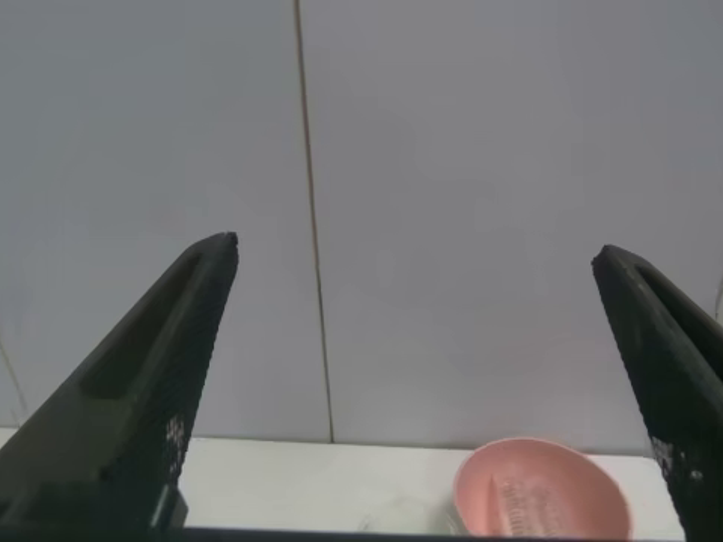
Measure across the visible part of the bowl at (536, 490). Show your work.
Physical size ~ 14.9 cm
Edges: (454, 486), (619, 490)
Size in the image = sqrt((619 - 454)**2 + (490 - 486)**2) = 165 px
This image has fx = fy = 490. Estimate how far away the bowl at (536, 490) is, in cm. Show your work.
Depth = focal length * physical size / size in the image = 490 * 14.9 / 165 = 44.2 cm
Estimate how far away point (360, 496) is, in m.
0.527
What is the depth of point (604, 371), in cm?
52.7
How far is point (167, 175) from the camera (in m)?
0.475
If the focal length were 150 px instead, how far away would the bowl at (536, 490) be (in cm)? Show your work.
Depth = focal length * physical size / size in the image = 150 * 14.9 / 165 = 13.5 cm
